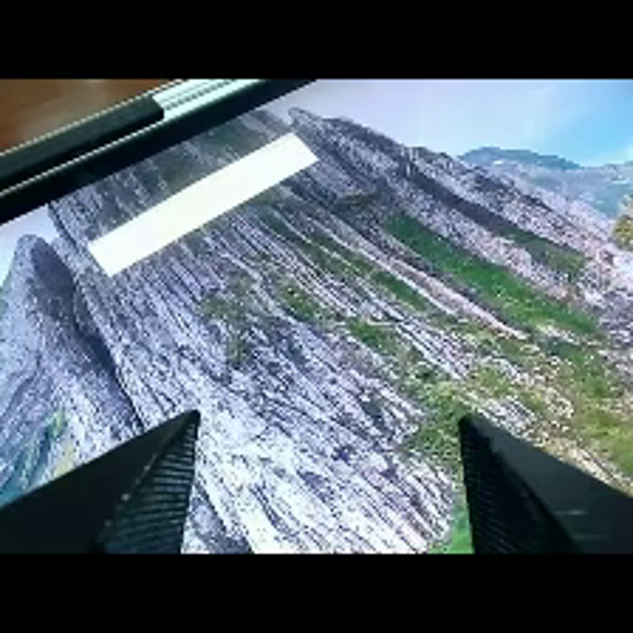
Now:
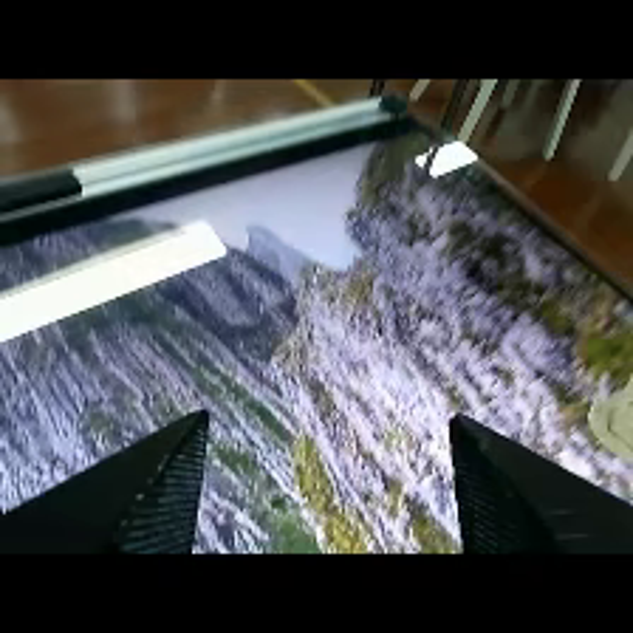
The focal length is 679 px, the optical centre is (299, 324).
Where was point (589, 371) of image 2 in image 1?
out of view
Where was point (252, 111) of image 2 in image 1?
out of view
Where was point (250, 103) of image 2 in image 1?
out of view
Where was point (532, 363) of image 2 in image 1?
out of view
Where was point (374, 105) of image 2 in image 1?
out of view
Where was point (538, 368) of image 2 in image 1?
out of view
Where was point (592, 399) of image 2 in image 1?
out of view
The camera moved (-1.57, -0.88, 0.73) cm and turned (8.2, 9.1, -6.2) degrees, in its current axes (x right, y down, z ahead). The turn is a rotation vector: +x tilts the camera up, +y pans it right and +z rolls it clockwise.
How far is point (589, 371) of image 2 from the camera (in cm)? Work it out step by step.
Match in image 1: out of view, so can't triangulate
Estimated depth ≈ 87.2 cm
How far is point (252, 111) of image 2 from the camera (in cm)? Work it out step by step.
Match in image 1: out of view, so can't triangulate
Estimated depth ≈ 250.7 cm
